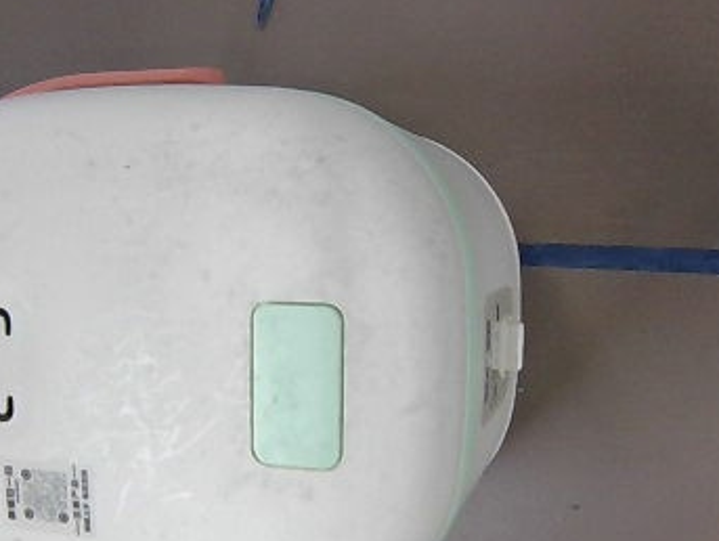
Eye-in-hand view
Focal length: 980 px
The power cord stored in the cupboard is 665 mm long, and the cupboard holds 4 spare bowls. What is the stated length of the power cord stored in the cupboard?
The power cord is stated to be 665 mm long.
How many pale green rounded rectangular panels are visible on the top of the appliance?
One panel.
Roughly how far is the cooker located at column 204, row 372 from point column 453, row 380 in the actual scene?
Approximately 6.9cm.
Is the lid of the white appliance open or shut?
The lid of the white appliance is shut.
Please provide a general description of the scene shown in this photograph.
A white, rounded appliance resembling a rice cooker occupies much of the left and centre of the view, with a pale green rounded rectangular panel and printed markings on its top. It rests on a brownish-grey surface marked with blue strips. A pinkish-red object is partly visible along its upper left edge.
